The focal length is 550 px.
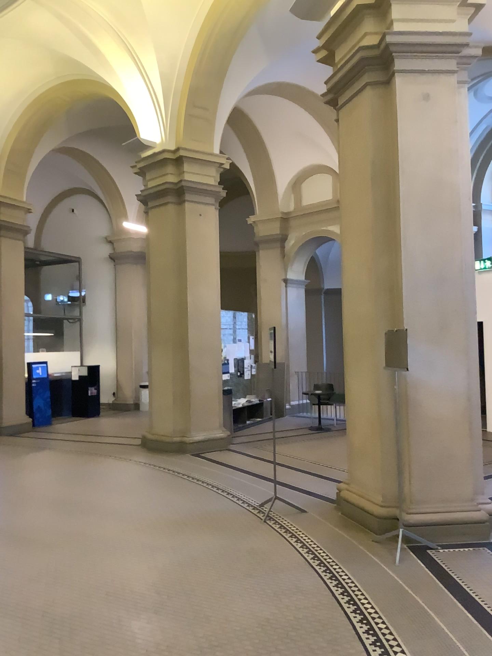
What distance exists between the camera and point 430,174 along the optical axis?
15.4ft

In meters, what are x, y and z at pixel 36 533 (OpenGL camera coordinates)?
(-1.80, -1.83, -4.71)

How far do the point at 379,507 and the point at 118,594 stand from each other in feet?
7.66

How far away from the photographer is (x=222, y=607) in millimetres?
3352

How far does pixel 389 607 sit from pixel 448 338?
7.29 feet

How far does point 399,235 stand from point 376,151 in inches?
33.0

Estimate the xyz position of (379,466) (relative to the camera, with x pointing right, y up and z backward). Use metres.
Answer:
(1.18, -1.28, -4.81)

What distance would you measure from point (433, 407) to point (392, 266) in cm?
124

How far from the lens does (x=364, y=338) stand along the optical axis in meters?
4.93

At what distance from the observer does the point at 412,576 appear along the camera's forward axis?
3.72 m

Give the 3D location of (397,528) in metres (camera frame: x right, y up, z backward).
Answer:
(1.24, -1.69, -4.45)

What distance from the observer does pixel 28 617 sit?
3.29 metres

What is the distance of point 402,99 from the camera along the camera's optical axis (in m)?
4.70

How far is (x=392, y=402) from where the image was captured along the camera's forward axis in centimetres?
464

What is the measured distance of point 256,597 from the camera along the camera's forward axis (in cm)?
348

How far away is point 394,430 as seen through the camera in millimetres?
4641
